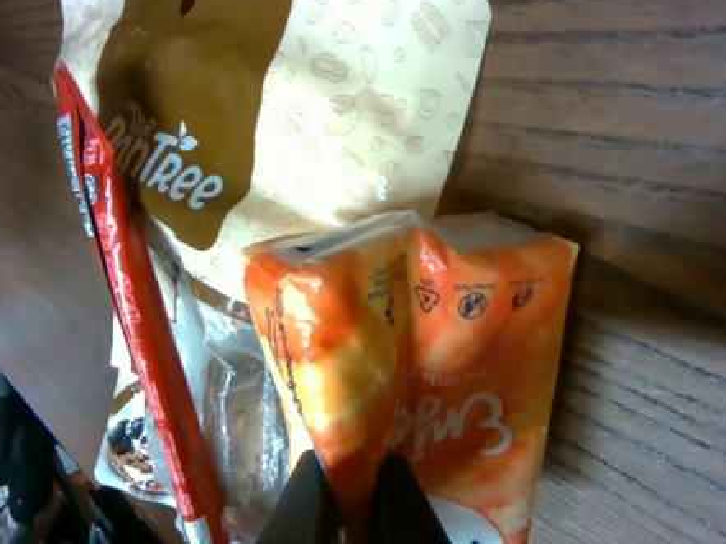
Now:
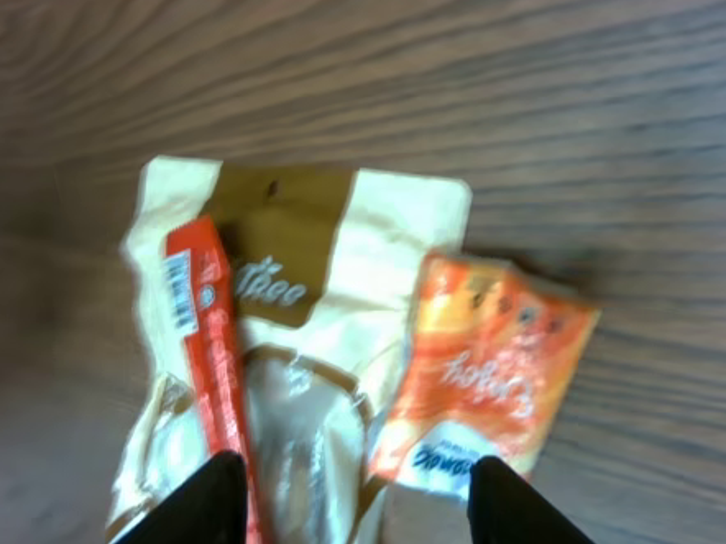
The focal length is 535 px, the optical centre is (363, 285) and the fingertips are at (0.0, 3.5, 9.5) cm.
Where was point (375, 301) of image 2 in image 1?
[309, 217]
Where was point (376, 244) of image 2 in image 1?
[319, 113]
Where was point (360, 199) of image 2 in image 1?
[299, 27]
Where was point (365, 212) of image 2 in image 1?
[306, 53]
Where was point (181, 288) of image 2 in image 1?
[70, 170]
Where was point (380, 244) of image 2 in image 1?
[324, 114]
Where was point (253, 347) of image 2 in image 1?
[171, 261]
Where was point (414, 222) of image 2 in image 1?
[383, 74]
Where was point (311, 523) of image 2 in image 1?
[264, 473]
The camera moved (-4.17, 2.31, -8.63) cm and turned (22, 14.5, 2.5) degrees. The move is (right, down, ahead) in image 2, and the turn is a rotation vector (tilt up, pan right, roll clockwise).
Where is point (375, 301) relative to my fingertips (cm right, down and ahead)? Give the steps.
Same point in image 1: (309, 217)
Lens distortion: small
Without the rotation = (309, 217) rotated by (-22, -14.5, -2.5) degrees = (162, 435)
Parallax in x = 162 − 375 = -213 px
Pixels from centre = 162 − 363 = -201 px
Depth = (focal length × move right − pixels from centre × move ahead) ÷ parallax = (535 × (-4.17) − (-201) × (-8.63)) ÷ (-213) = (-2230.95 − 1734.63) ÷ (-213) = -3965.58 ÷ (-213) = 18.6 cm
Right of the camera = (x − centre x) × depth ÷ focal length = (375 − 363) × 18.6 ÷ 535 = 0.4 cm
Down from the camera = (y − centre y) × depth ÷ focal length = (301 − 285) × 18.6 ÷ 535 = 0.6 cm
From the fingertips = (right, down, depth) − fingertips = (0.4, 0.6, 18.6) − (0.0, 3.5, 9.5) = (0.4, -2.9, 9.1) cm
Between the fingers? no
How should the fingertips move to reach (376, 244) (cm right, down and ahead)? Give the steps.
Same point in image 1: (319, 113)
Lens distortion: small
Without the rotation = (319, 113) rotated by (-22, -14.5, -2.5) degrees = (177, 327)
Parallax in x = 177 − 376 = -199 px
Pixels from centre = 177 − 363 = -186 px
Depth = (focal length × move right − pixels from centre × move ahead) ÷ parallax = (535 × (-4.17) − (-186) × (-8.63)) ÷ (-199) = (-2230.95 − 1605.18) ÷ (-199) = -3836.13 ÷ (-199) = 19.3 cm
Right of the camera = (x − centre x) × depth ÷ focal length = (376 − 363) × 19.3 ÷ 535 = 0.5 cm
Down from the camera = (y − centre y) × depth ÷ focal length = (244 − 285) × 19.3 ÷ 535 = -1.5 cm
From the fingertips = (right, down, depth) − fingertips = (0.5, -1.5, 19.3) − (0.0, 3.5, 9.5) = (0.5, -5.0, 9.8) cm
Between the fingers? no
